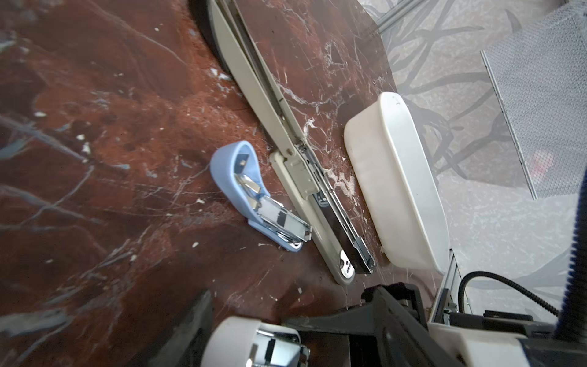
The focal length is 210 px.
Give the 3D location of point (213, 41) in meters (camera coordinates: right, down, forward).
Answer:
(-0.063, -0.105, 0.163)

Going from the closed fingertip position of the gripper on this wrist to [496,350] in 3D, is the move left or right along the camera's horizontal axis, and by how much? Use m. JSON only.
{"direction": "right", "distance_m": 0.082}

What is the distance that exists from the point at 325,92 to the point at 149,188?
0.836 ft

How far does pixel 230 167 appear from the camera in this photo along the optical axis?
10.4 cm

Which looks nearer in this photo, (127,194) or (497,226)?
(127,194)

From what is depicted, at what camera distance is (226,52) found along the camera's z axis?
0.541 ft

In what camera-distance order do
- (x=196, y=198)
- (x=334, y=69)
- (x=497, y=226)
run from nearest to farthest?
(x=196, y=198) < (x=334, y=69) < (x=497, y=226)

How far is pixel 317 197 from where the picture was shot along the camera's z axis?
191mm

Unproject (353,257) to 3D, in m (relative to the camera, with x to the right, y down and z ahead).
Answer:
(0.059, 0.068, 0.201)

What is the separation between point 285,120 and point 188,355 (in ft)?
0.505

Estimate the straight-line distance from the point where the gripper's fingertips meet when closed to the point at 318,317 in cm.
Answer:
6.7

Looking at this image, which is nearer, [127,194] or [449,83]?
[127,194]

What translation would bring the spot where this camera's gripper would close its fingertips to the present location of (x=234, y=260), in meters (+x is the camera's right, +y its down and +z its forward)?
(-0.040, 0.000, 0.049)

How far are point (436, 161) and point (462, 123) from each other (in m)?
0.121

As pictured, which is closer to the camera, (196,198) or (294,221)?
(196,198)

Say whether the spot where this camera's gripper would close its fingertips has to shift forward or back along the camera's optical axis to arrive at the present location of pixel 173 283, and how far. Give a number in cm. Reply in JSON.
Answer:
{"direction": "forward", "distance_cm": 2.1}

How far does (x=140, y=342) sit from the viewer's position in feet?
0.328

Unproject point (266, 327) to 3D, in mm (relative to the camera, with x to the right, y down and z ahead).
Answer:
(-16, 82, 125)

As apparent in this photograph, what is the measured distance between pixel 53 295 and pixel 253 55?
0.576ft

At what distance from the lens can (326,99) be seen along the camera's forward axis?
297mm

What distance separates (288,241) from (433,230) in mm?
313

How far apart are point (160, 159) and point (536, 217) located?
811 mm

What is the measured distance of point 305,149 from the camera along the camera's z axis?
7.37 inches

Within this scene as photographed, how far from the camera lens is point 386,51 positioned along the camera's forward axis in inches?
28.29

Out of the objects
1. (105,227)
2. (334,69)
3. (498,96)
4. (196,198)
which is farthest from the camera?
(498,96)

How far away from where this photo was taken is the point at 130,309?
0.329ft

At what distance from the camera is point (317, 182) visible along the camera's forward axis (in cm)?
18.2
